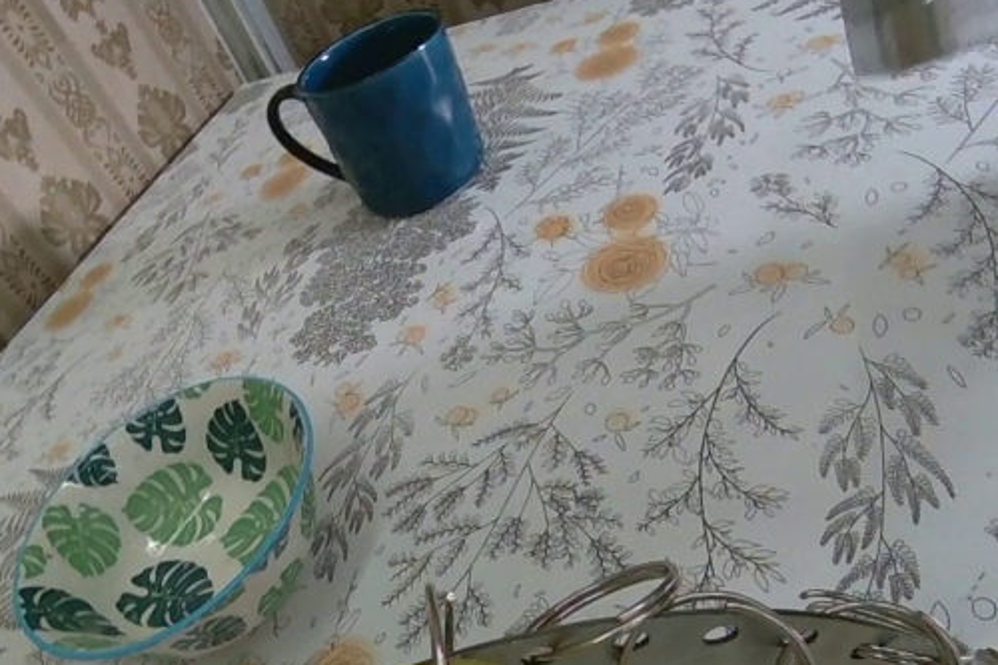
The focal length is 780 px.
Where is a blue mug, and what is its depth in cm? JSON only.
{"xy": [388, 100], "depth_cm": 40.8}
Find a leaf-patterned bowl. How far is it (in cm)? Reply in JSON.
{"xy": [170, 540], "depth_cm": 32.6}
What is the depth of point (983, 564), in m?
0.212
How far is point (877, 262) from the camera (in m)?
0.301
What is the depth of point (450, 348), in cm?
36.5
